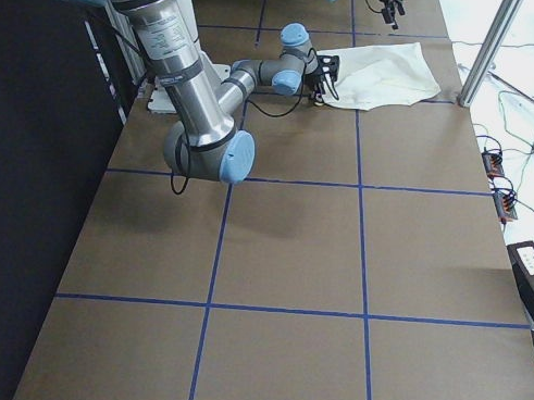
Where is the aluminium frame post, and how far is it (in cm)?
(498, 32), 119.0 cm
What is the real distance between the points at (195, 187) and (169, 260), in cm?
24.7
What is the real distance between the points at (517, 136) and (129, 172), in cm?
138.1
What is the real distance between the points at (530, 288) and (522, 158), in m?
0.551
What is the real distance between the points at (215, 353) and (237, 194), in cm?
46.2
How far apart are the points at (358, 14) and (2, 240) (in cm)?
157.6
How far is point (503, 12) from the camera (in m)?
1.159
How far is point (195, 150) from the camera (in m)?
0.828
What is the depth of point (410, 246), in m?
1.117
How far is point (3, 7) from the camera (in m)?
0.834
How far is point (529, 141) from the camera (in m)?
1.479
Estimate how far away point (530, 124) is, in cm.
153.2
